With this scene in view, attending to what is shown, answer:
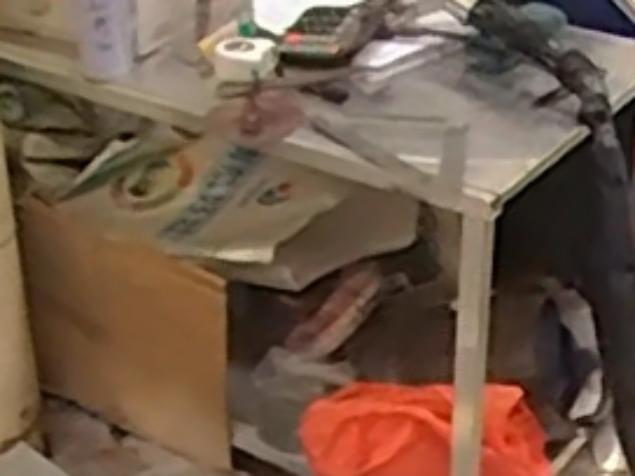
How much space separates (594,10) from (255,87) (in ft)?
1.571

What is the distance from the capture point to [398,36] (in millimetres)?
1637

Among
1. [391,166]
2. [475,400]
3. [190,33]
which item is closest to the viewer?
[391,166]

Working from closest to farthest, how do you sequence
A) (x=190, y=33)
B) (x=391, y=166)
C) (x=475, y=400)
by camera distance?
(x=391, y=166) < (x=475, y=400) < (x=190, y=33)

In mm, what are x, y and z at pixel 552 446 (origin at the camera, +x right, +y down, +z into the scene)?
(307, 274, 1716)

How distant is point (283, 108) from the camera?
1.526 metres

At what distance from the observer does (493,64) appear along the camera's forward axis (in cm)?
162.4

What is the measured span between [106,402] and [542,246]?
0.664 m

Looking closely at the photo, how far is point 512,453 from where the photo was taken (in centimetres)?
162.7

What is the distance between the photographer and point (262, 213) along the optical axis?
180.2 cm

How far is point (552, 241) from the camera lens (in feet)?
5.682

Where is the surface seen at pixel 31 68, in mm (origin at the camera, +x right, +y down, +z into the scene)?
(-390, -231, 1765)

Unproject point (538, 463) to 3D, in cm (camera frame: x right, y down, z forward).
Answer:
(28.3, 28.9, 168.0)

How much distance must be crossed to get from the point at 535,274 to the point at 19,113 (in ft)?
3.687

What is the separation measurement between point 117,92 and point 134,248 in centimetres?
24.6

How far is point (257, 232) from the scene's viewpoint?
1.756 m

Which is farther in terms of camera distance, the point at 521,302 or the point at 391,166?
the point at 521,302

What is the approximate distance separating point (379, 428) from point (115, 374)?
1.560 feet

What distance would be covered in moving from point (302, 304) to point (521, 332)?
428mm

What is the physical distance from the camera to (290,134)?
1.481m

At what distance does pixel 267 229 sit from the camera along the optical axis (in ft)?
5.742

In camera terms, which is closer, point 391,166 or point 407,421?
point 391,166

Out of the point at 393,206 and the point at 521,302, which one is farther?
the point at 393,206
